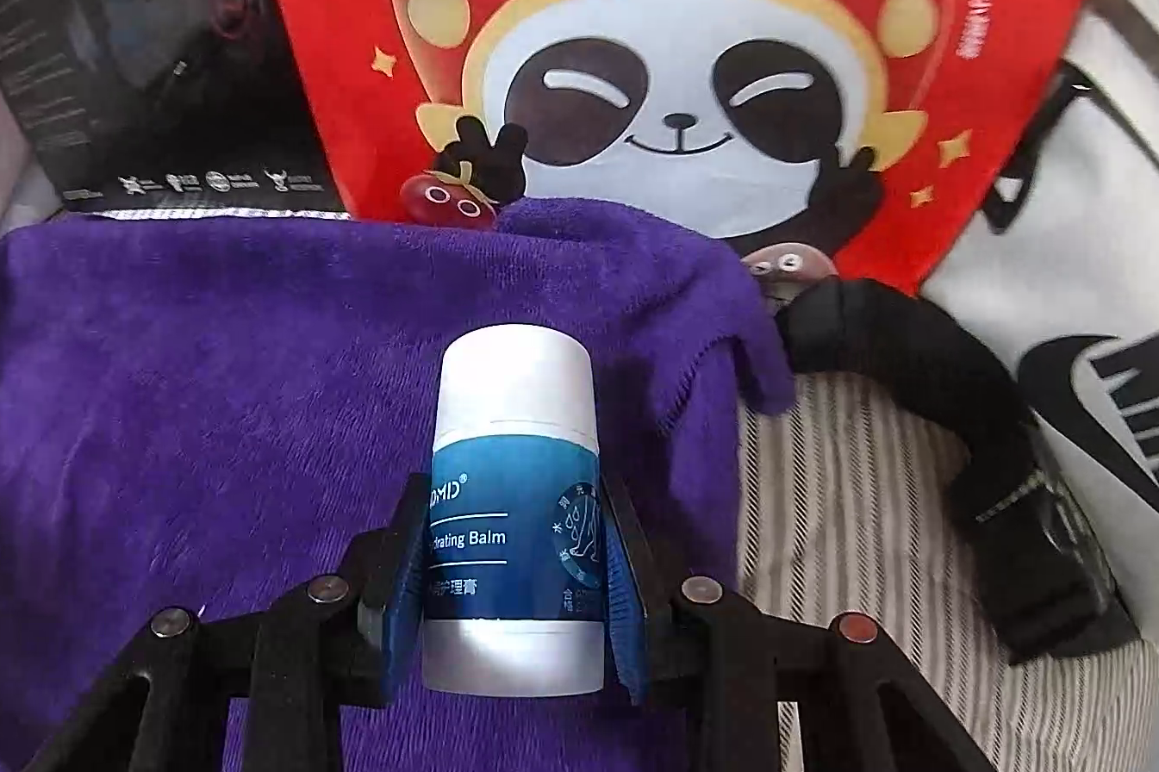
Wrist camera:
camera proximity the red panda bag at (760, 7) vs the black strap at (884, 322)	the red panda bag
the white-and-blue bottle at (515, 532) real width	0.033 m
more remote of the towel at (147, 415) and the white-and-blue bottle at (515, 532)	the towel
